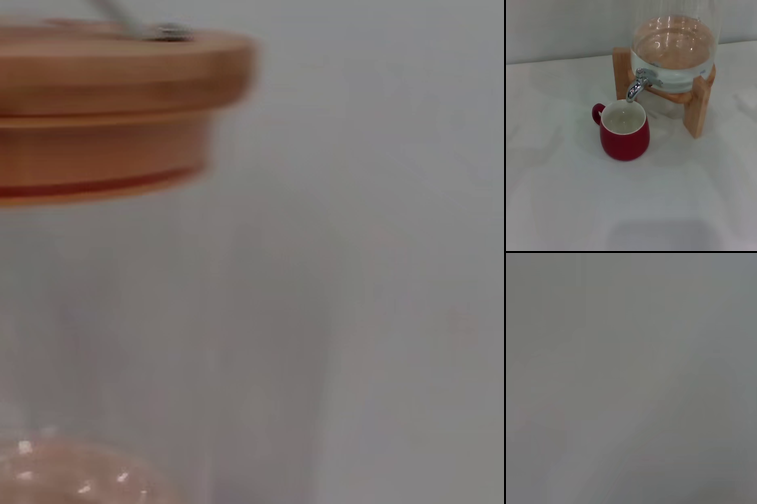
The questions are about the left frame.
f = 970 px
* **extra camera distance the spot at x=207, y=305 compared to the spot at x=70, y=468:** 11 cm
* **extra camera distance the spot at x=244, y=15 compared to the spot at x=113, y=105:** 21 cm
* **extra camera distance the spot at x=75, y=23 compared to the spot at x=26, y=142:** 23 cm
* **the spot at x=11, y=322 camera depth:** 48 cm
* **the spot at x=26, y=142 to the spot at x=70, y=468 straight line:** 17 cm
